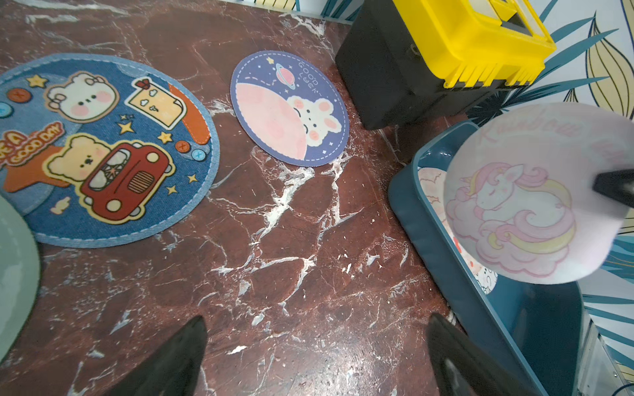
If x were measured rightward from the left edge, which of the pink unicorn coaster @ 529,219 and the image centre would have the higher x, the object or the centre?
The object
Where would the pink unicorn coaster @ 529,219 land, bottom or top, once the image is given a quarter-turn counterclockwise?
Top
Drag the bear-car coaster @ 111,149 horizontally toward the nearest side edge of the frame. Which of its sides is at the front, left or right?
Left
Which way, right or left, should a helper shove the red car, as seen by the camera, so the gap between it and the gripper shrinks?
Right
